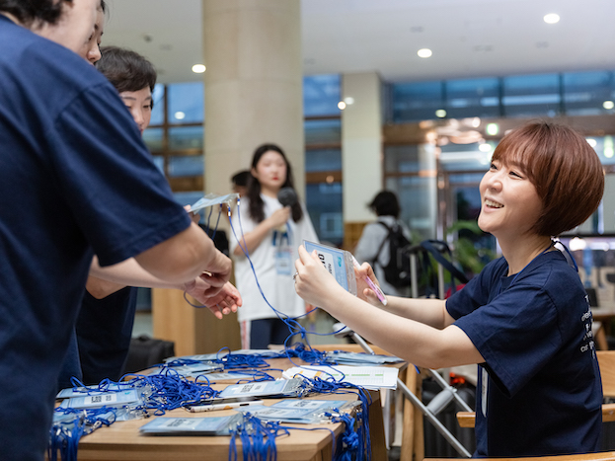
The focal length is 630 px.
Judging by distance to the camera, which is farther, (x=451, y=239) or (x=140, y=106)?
(x=451, y=239)

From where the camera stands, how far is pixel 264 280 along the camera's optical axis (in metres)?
3.52

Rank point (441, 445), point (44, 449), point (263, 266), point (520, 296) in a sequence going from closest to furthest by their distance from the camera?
point (44, 449) → point (520, 296) → point (441, 445) → point (263, 266)

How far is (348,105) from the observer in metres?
12.1

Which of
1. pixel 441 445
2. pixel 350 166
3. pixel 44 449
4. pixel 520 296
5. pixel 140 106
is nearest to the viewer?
pixel 44 449

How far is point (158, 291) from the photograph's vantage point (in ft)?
14.6

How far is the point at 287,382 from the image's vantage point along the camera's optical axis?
138 centimetres

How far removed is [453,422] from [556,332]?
140 cm

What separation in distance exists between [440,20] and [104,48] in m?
8.05

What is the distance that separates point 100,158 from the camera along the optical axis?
2.71ft

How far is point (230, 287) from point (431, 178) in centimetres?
1105

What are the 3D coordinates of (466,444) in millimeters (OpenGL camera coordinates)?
(615, -829, -2429)

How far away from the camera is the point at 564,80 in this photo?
39.6 ft

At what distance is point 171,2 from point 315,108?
4.75 meters

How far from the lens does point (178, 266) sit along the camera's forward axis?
918mm

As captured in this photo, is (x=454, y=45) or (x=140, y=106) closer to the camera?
(x=140, y=106)

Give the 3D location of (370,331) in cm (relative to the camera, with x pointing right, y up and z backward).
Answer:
(12, -20, -124)

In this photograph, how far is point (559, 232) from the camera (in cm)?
147

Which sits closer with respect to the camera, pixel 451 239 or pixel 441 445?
pixel 441 445

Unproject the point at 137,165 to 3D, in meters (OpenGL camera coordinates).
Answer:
(-0.23, 0.09, -0.85)

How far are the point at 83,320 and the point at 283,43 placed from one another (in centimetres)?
443

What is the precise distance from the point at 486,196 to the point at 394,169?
10.9 meters

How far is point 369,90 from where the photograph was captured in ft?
39.4
